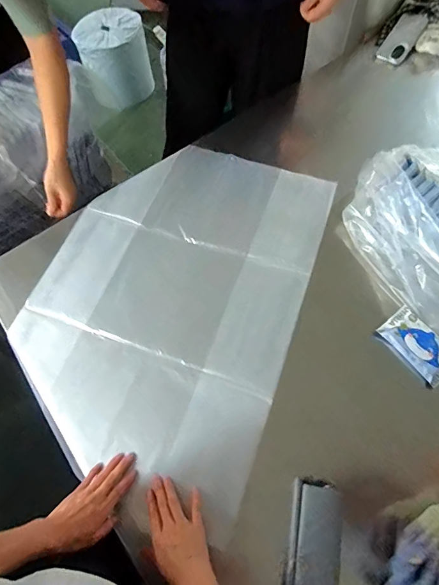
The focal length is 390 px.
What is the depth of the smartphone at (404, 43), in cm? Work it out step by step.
Edges: (419, 14), (385, 62)
Real size across the view ≈ 16.6 cm
Size in the image = √((419 − 385)² + (62 − 14)²) = 59 px
Depth = focal length × real size / size in the image = 390 × 16.6 / 59 = 109.7 cm
